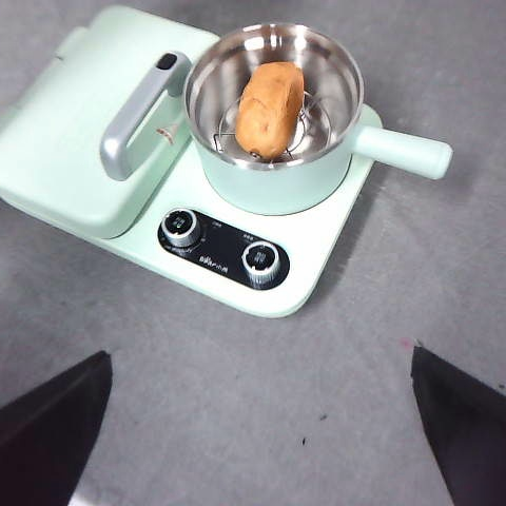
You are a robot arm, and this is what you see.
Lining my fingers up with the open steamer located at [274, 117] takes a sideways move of one centimetre right.
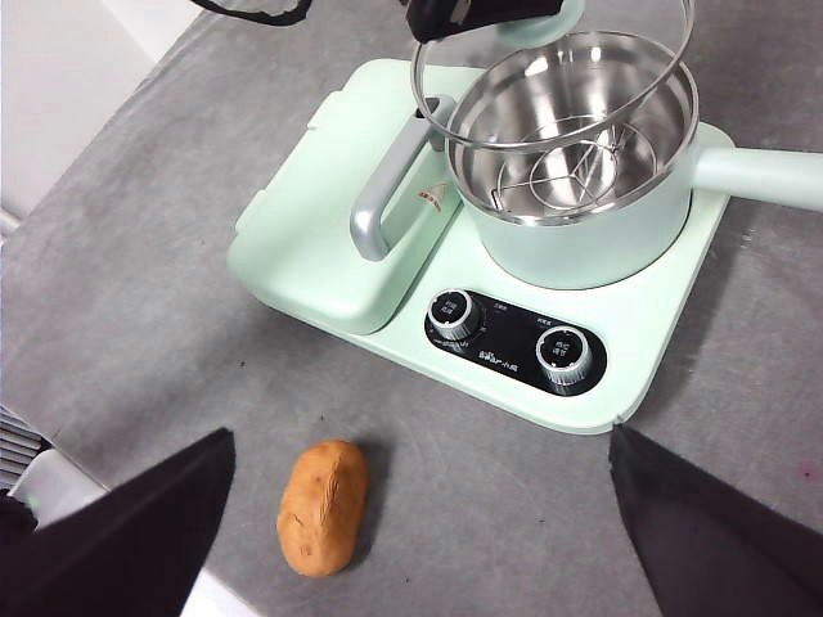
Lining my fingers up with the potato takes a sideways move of seven centimetres left.
